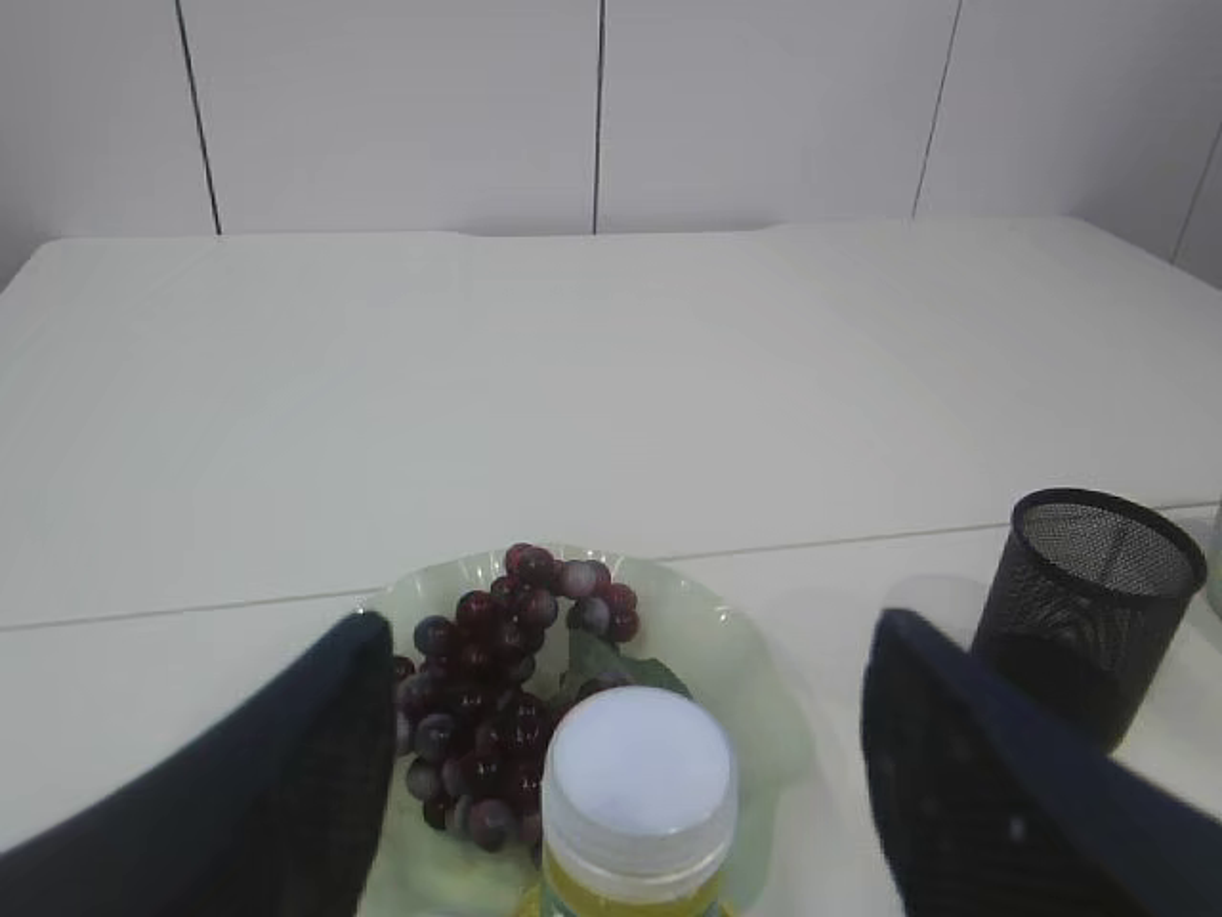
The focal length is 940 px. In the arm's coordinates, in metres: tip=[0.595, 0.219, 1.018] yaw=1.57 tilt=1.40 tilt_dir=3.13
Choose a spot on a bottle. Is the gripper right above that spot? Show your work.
Bottle: pixel (638, 772)
Spot straight below the gripper: below the picture
Offset right in the picture ≈ 0.008 m
Offset up in the picture ≈ 0.038 m
Picture right, in the arm's axes = (cos(yaw), sin(yaw)) = (cos(1.57), sin(1.57)) = (0.001, 1.000)
Picture up, in the arm's axes = (-sin(yaw), cos(yaw)) = (-1.000, 0.001)
Move = offset right × picture right + offset up × picture up = 0.008 × (0.001, 1.000) + 0.038 × (-1.000, 0.001) = (-0.038, 0.008) m
Goal = tip + move = (0.595, 0.219) + (-0.038, 0.008) = (0.557, 0.227) m
Distance to move = √((-0.038)² + 0.008²) = 0.039 m
Lined up (within 0.02 m)? 0.039 ≥ 0.02, so no
